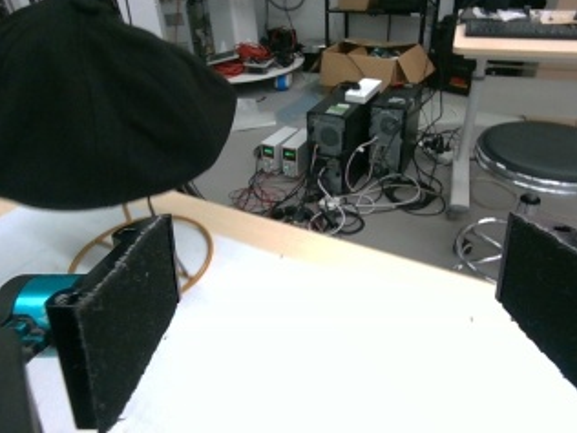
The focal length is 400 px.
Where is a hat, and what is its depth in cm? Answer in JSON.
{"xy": [84, 112], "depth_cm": 28.1}
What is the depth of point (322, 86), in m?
2.881
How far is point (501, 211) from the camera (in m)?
1.547
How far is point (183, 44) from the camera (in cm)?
276.0
